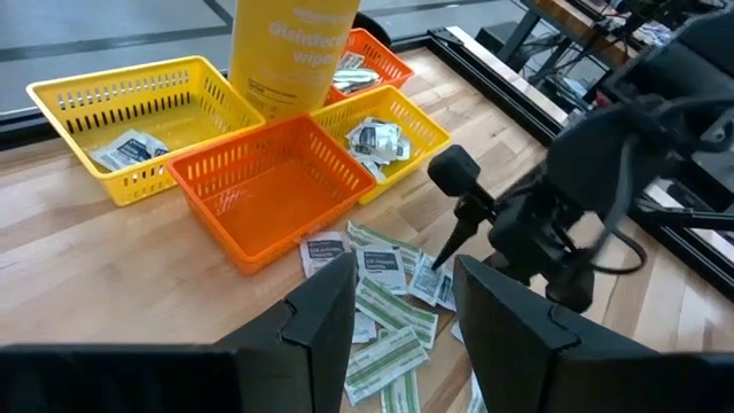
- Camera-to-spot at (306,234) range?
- About 0.329m.
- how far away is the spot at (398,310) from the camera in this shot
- About 0.352m.
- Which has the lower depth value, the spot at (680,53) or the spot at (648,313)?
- The spot at (680,53).
